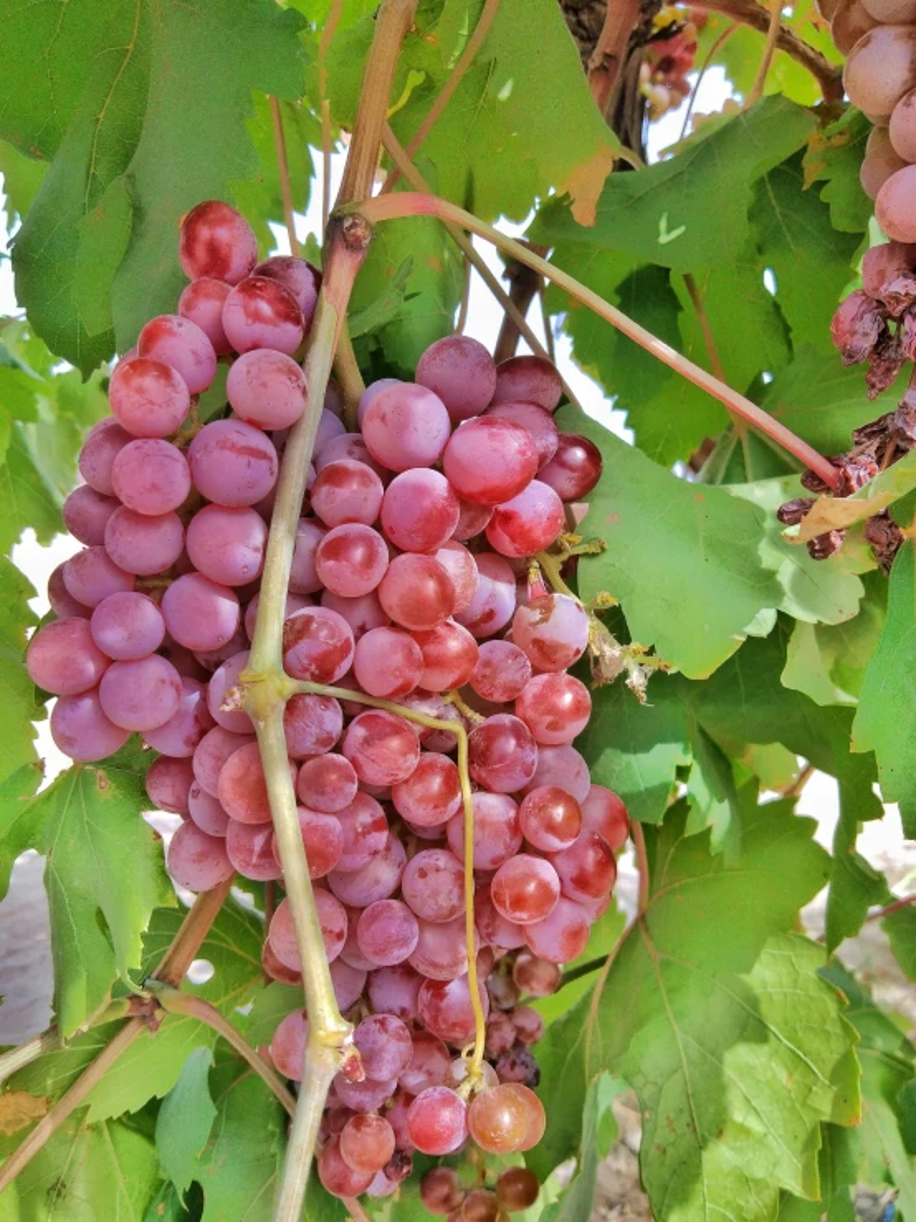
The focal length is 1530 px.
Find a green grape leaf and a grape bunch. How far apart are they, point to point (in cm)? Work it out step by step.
Green grape leaf: pixel (688, 190), depth ≈ 44.3 cm
Grape bunch: pixel (382, 665), depth ≈ 32.9 cm
Difference across the image ≈ 15.7 cm
Depth difference = 44.3 - 32.9 = 11.4 cm
Total distance = sqrt(difference across the image^2 + depth difference^2) = sqrt(15.7^2 + 11.4^2) = 19.4 cm
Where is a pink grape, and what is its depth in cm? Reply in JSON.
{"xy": [490, 460], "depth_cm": 33.8}
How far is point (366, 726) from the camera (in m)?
0.331
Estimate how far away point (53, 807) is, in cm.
38.8
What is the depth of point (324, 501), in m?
0.336
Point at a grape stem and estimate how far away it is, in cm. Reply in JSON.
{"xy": [602, 311], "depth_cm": 37.3}
